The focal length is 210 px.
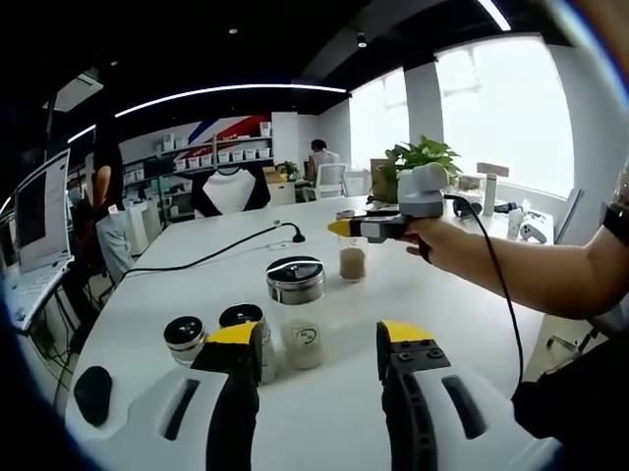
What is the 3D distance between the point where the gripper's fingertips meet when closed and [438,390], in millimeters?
89

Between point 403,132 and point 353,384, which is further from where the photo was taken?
point 403,132

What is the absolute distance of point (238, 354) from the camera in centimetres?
7.4

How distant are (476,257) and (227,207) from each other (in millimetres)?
1156

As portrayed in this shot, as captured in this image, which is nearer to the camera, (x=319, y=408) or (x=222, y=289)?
(x=319, y=408)

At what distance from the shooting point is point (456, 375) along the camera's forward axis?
5.0cm

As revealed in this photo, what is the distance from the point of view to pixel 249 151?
14.647 ft

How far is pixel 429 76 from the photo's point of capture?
1903 millimetres

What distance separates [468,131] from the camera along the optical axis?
5.851ft

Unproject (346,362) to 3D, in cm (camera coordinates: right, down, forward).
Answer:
(2.9, 14.9, 20.6)

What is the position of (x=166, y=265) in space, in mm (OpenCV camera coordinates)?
(-421, 86, 444)

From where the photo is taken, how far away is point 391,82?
2641 millimetres

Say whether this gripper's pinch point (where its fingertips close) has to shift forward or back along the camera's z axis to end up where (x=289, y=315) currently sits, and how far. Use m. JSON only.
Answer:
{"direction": "forward", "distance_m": 0.050}

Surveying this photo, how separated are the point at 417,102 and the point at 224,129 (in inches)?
171.04

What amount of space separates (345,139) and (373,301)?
4.523 meters

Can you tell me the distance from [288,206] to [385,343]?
107.1cm

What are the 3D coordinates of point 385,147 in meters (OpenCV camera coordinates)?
(1.120, -1.496, 3.240)

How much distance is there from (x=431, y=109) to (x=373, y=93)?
4.749 ft

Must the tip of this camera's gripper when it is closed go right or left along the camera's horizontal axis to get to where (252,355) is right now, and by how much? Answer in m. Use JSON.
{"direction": "left", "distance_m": 0.029}

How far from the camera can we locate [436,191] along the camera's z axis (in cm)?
24.2

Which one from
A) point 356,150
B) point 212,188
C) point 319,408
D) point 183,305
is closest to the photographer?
point 319,408

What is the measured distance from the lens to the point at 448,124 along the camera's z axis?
2.007 metres

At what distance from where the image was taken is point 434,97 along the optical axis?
199.4 cm

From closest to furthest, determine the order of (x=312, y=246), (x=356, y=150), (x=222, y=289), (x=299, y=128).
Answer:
1. (x=222, y=289)
2. (x=312, y=246)
3. (x=356, y=150)
4. (x=299, y=128)

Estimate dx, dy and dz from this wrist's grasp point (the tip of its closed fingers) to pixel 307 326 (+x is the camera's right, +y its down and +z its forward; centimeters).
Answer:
(-1.0, 3.6, 5.5)

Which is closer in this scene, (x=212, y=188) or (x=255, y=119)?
(x=212, y=188)

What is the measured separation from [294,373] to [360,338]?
9.7 cm
